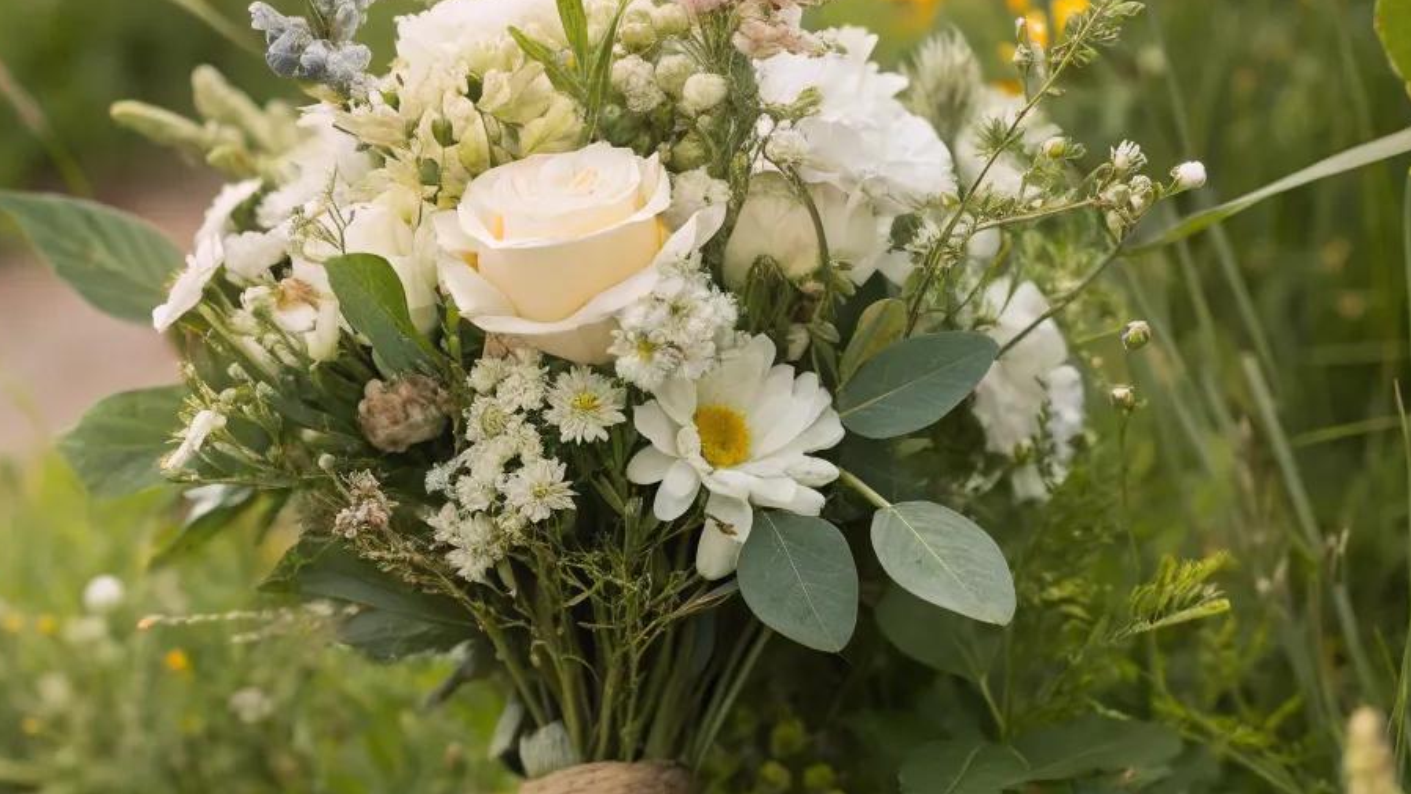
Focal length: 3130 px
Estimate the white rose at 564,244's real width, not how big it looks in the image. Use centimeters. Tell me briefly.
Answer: Measured across, the white rose at 564,244 comes to 6.5 cm.
